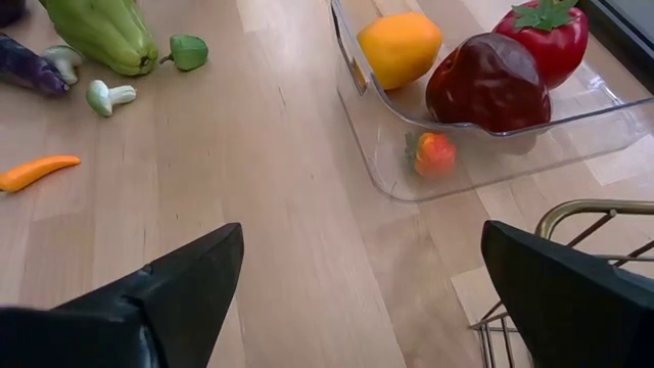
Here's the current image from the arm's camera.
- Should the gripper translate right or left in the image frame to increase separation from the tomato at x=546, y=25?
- Left
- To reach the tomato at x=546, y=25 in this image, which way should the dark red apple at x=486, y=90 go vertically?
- Up
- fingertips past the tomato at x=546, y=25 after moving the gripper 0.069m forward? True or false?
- False
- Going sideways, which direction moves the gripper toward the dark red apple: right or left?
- Right
